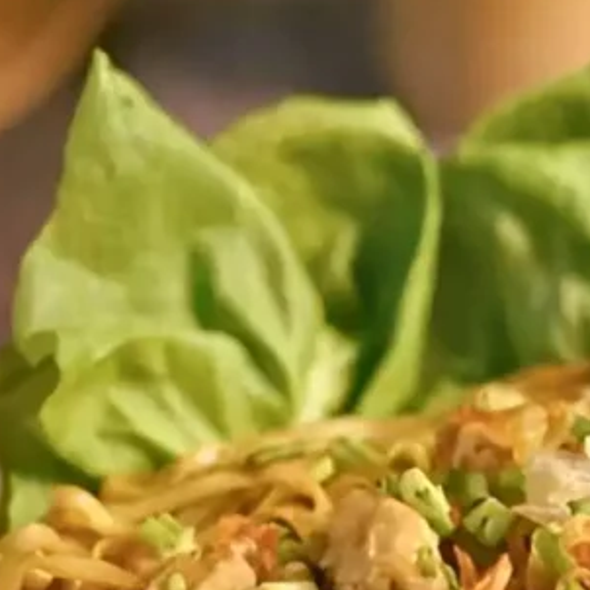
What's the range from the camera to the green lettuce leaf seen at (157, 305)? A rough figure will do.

Somewhere near 21 inches.

